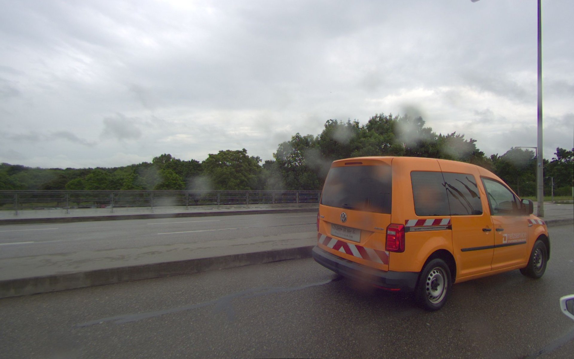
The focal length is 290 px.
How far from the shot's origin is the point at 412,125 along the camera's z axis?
31201 mm

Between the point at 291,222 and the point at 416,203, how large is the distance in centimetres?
152

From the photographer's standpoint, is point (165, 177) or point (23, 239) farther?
point (165, 177)

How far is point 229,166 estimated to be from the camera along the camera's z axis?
6229cm

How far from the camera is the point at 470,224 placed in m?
3.86

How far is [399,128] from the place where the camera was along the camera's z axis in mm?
30509

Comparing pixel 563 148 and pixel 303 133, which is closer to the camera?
pixel 303 133

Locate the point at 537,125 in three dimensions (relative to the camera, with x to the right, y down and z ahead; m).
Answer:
(10.29, -2.24, 12.23)

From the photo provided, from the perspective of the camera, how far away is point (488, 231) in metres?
4.10

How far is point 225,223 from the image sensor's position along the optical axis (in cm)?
1130

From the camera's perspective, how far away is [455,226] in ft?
12.1

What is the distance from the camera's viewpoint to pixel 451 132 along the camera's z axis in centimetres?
6888

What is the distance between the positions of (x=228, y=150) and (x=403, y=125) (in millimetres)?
44033

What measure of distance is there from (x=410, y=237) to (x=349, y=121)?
27.1 meters

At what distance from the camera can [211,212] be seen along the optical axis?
16920mm

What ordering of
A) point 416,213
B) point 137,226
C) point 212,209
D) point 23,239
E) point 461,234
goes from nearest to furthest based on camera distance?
point 416,213 → point 461,234 → point 23,239 → point 137,226 → point 212,209

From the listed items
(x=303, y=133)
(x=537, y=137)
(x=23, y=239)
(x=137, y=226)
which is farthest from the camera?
(x=303, y=133)

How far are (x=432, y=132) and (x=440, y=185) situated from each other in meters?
32.7

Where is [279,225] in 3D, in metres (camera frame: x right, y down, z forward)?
(-0.10, 0.40, 2.86)

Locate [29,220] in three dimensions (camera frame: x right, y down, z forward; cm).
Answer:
(-1144, 164, 1295)

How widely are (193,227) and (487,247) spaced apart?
8.58 meters

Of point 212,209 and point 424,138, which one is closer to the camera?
point 212,209

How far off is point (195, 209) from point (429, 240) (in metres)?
15.1
